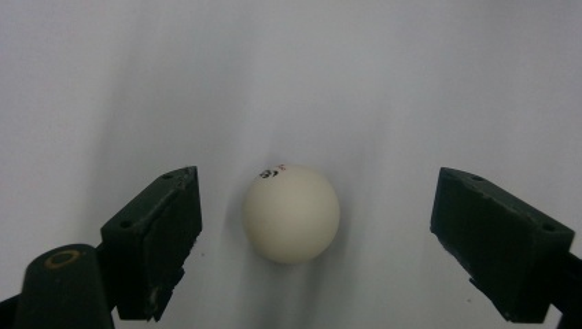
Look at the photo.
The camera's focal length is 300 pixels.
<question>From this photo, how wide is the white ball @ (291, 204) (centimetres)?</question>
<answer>Best guess: 3.8 cm.</answer>
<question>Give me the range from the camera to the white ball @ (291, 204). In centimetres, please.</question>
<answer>Maybe 10.8 cm.</answer>
